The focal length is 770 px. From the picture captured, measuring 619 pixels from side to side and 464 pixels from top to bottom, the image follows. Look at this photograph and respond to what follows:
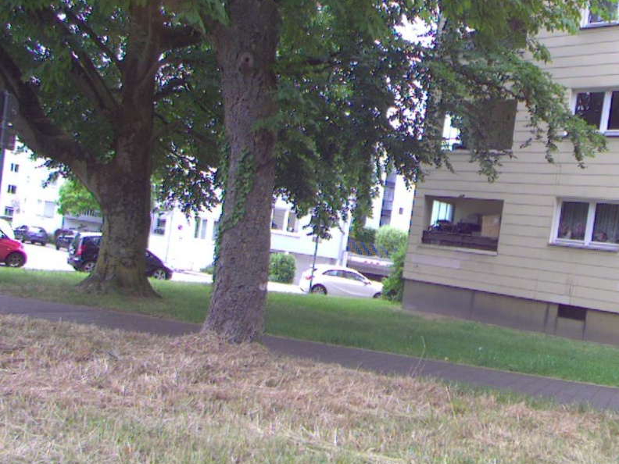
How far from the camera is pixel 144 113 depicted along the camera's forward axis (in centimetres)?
1661

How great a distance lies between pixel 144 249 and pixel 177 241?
3019cm

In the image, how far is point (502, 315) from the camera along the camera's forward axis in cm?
1964

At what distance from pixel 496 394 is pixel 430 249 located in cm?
1405

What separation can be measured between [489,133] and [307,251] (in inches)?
1370

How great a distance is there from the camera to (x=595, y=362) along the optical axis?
13394 mm

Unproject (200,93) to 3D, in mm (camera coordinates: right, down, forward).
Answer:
(-2191, -2743, 16762)

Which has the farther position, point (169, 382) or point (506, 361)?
point (506, 361)

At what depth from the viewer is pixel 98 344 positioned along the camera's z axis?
8.12 m

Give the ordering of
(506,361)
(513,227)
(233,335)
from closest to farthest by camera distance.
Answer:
(233,335) < (506,361) < (513,227)

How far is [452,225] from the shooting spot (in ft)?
75.4

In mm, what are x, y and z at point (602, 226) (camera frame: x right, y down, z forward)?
(7188, -139, 18251)

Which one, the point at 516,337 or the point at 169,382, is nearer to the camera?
the point at 169,382

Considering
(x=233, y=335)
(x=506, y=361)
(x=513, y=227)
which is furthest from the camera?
(x=513, y=227)

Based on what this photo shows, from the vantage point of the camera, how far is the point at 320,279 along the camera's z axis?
107 feet

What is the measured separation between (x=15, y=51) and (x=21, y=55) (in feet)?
1.65

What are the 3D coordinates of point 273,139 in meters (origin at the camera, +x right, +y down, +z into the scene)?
(-0.35, -0.90, 8.13)

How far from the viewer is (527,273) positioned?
63.0 ft

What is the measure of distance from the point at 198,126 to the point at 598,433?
1367 centimetres

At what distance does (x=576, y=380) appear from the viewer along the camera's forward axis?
10427 mm

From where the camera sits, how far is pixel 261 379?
6824 mm

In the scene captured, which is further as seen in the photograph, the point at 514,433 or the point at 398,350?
the point at 398,350

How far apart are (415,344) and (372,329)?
2.55 m
